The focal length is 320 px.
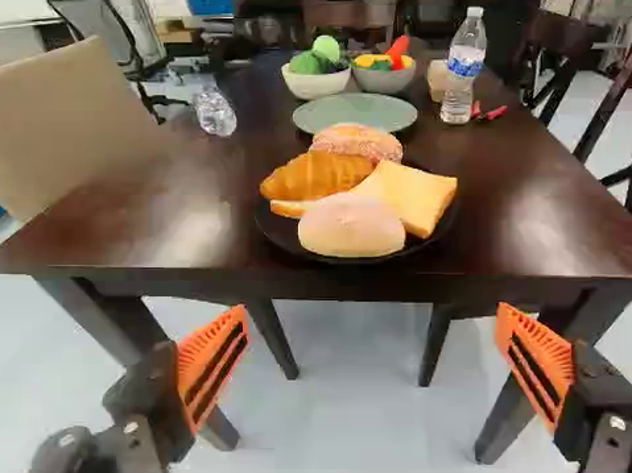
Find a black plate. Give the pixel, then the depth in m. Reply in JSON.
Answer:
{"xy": [283, 235], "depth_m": 0.366}

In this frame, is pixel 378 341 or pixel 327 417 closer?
pixel 327 417

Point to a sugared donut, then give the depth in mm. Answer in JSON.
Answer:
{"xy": [358, 141], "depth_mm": 437}

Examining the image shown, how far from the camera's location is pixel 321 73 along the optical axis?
72.6 centimetres

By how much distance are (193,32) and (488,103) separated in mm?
3742

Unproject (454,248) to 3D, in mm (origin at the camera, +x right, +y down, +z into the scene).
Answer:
(154, 12, 331)

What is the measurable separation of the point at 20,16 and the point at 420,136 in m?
4.696

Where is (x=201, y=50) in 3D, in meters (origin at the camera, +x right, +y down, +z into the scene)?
(-1.184, -1.968, 3.648)

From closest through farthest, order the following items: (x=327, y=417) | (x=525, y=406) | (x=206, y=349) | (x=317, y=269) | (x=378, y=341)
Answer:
(x=206, y=349), (x=317, y=269), (x=525, y=406), (x=327, y=417), (x=378, y=341)

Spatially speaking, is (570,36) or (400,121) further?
(570,36)

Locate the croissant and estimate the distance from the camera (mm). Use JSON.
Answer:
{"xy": [318, 177], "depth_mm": 387}

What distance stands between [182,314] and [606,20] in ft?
16.864

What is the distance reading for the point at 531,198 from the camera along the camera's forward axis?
385mm

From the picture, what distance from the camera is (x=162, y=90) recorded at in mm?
3755

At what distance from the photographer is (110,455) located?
111mm

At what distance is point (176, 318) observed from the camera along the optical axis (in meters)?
1.175

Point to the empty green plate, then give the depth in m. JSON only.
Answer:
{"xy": [355, 113], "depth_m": 0.671}

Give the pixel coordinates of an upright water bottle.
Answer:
(463,69)

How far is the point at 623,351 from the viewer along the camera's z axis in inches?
31.88

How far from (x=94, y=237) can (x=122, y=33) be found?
8.478 feet

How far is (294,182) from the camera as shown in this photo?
38.8 cm

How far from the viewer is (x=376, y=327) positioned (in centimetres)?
103.6

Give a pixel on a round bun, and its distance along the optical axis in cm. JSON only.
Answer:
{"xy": [351, 227], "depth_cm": 30.9}
